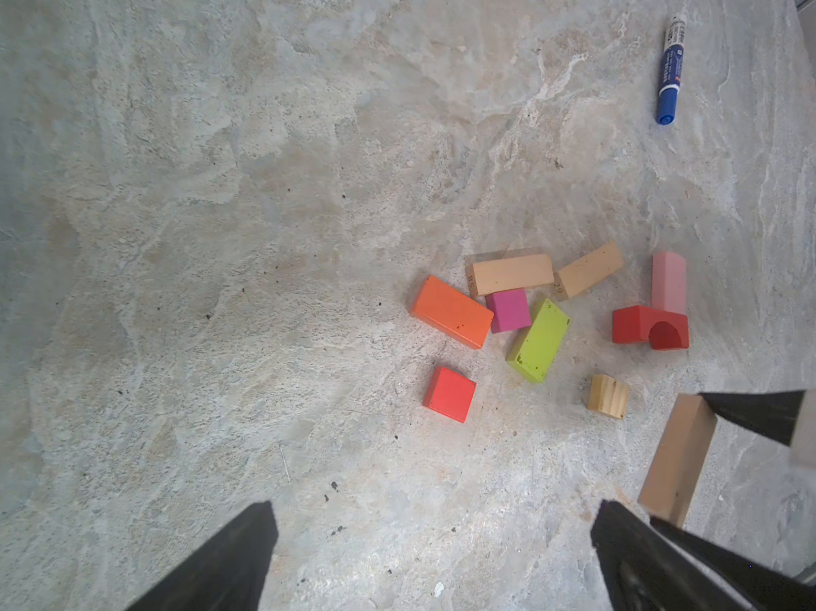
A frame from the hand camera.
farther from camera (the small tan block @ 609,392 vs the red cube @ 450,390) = small tan block
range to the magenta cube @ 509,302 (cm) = 27.9
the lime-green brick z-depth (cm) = 28.0
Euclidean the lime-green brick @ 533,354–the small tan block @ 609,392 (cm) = 8.3
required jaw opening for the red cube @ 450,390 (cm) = 3.3
